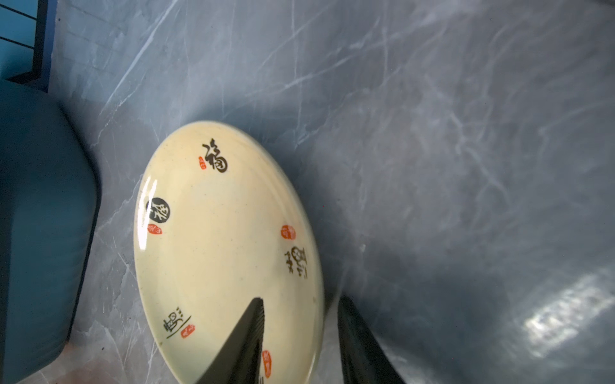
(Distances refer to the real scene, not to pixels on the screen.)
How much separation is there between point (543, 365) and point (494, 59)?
0.09 meters

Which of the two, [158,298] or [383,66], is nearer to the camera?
[383,66]

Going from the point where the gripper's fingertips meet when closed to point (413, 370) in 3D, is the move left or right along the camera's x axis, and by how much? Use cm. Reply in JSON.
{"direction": "right", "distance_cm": 4.5}

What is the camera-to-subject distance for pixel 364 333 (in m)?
0.07

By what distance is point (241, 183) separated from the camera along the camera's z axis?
0.394 ft

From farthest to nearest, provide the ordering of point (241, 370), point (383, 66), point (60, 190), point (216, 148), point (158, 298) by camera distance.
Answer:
point (60, 190) > point (158, 298) > point (216, 148) > point (383, 66) > point (241, 370)

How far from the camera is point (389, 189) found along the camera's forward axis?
0.280 feet

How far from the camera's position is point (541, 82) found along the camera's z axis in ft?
0.21

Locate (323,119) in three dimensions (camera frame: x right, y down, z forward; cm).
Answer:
(1.1, -2.8, 9.8)

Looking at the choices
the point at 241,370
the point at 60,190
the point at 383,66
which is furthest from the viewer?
the point at 60,190

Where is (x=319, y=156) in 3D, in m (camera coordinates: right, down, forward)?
(0.009, -0.013, 0.100)

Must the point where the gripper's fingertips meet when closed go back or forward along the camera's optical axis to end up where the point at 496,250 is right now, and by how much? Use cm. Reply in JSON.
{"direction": "back", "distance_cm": 2.4}

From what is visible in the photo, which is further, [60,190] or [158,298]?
[60,190]

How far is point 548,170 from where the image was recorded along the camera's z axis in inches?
2.51

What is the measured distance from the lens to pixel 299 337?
0.10m

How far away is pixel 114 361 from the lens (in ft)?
0.77

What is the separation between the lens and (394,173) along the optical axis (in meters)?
0.08

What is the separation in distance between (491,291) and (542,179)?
3.6 centimetres

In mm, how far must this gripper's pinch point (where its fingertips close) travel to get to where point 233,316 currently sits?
59

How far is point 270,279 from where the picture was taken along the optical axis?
0.373ft

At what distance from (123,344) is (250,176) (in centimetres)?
24.7

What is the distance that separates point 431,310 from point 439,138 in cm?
5.9

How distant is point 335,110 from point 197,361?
16.6cm

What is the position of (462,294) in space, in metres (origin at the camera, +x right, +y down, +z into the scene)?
(0.057, 0.036, 0.075)

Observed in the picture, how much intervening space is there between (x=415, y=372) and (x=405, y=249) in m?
0.04

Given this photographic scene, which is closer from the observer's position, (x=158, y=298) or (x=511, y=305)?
(x=511, y=305)

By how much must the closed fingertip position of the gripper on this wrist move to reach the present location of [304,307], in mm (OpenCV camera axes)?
(3, 0, 1)
